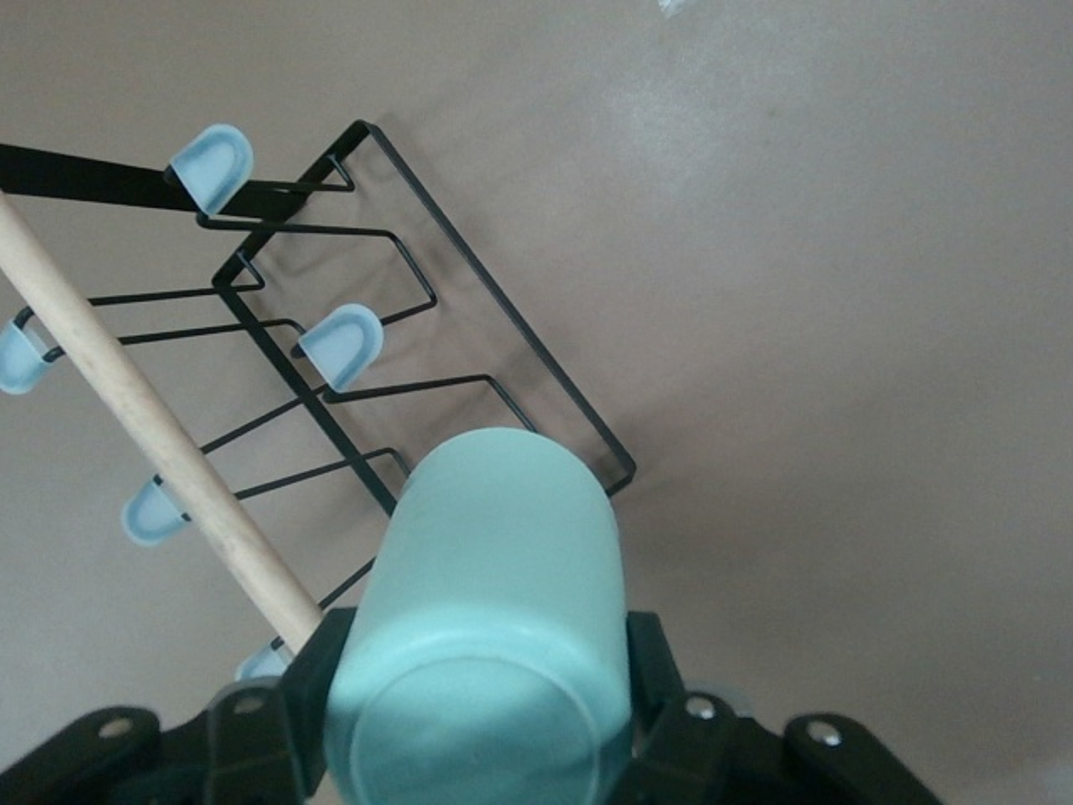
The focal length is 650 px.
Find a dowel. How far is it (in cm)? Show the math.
Location: (151, 436)
Edge pixels: (130, 436), (167, 408)
Apparent span = sqrt((167 - 130)**2 + (436 - 408)**2) = 46 px
Actual span ~ 1.3 cm
Depth = focal length * actual span / apparent span = 650 * 1.3 / 46 = 18.4 cm
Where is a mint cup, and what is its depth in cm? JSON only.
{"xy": [487, 623], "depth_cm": 11.4}
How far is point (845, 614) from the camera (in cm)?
32.4
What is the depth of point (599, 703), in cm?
11.3
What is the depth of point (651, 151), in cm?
30.2
